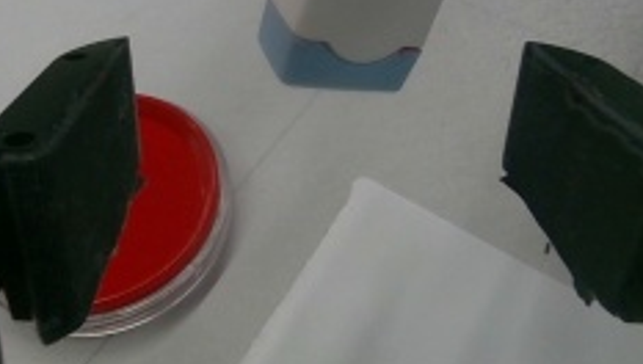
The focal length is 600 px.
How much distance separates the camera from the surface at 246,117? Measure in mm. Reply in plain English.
From the lens, the surface at 246,117 is about 212 mm away.

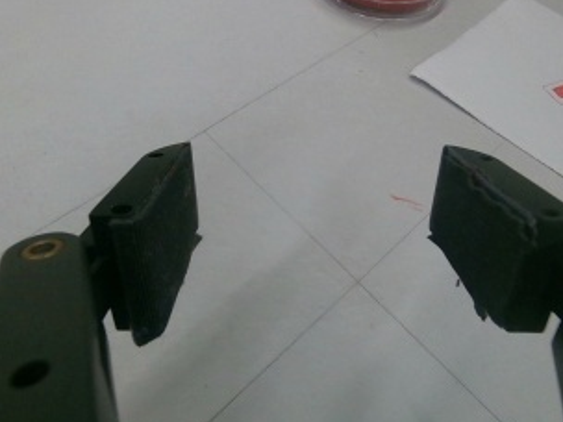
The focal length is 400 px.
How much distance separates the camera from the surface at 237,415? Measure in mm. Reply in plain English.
From the lens, the surface at 237,415 is about 121 mm away.

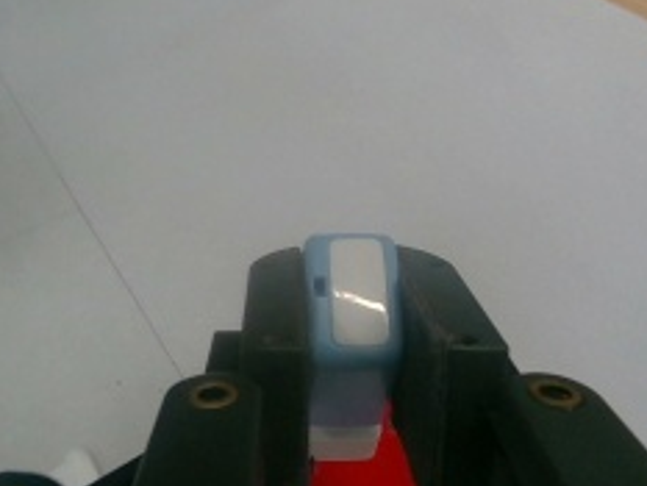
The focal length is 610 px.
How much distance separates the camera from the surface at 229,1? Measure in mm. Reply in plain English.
From the lens, the surface at 229,1 is about 342 mm away.

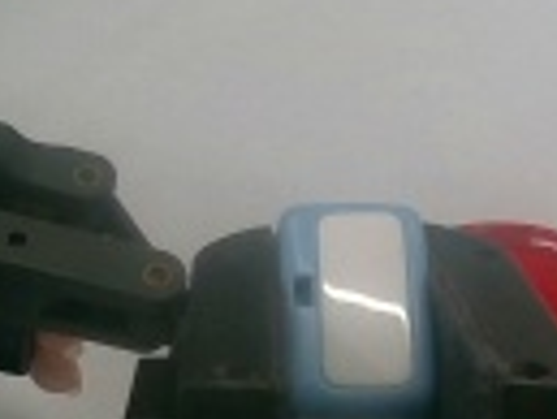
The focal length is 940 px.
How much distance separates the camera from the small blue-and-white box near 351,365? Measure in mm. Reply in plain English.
From the lens, the small blue-and-white box near 351,365 is about 88 mm away.

